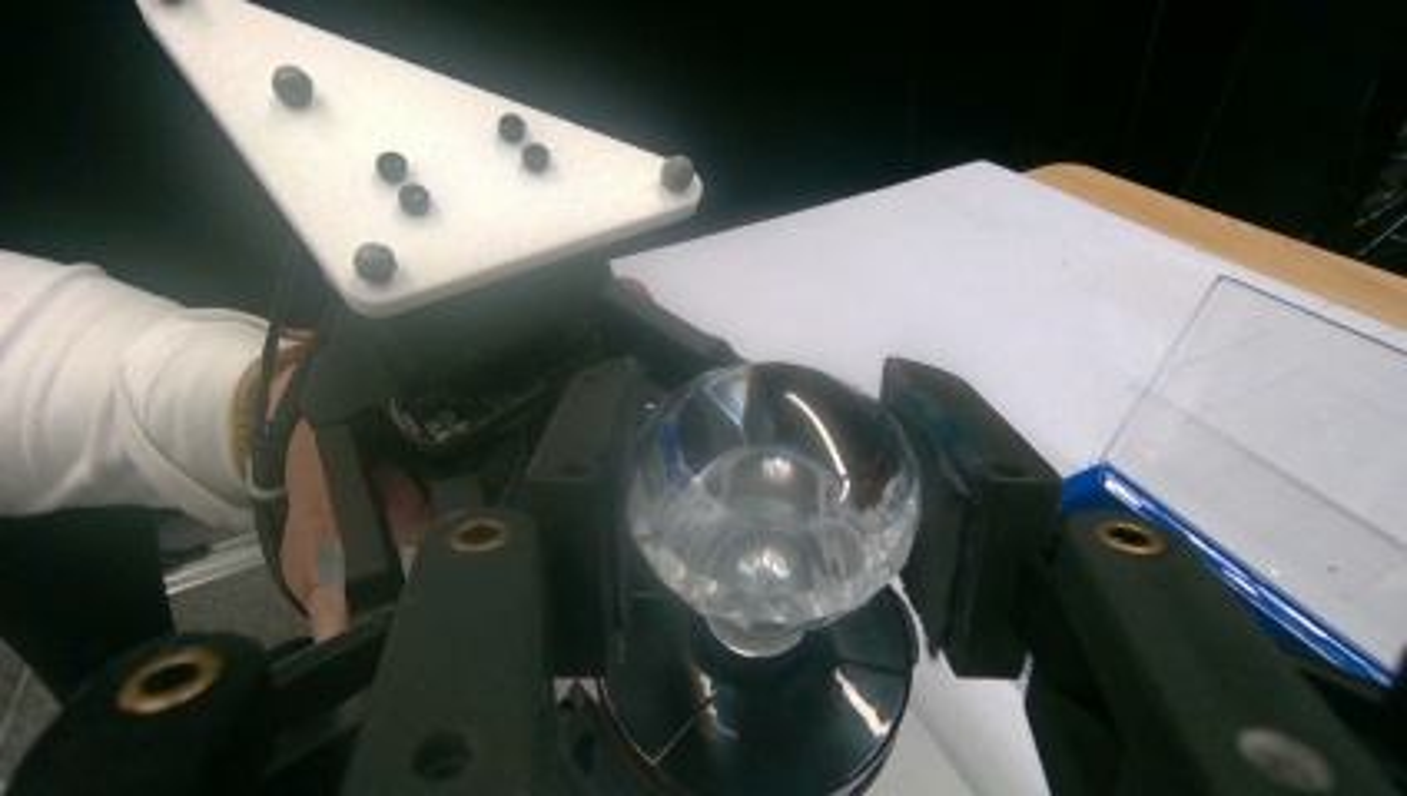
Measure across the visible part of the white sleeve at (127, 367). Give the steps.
True size ≈ 7.3 cm
Endpoints: (120, 502), (132, 291)
Size in pixels = √((132 − 120)² + (502 − 291)²) = 211 px
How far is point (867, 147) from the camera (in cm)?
134.4
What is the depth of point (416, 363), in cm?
14.3
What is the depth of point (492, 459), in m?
0.152
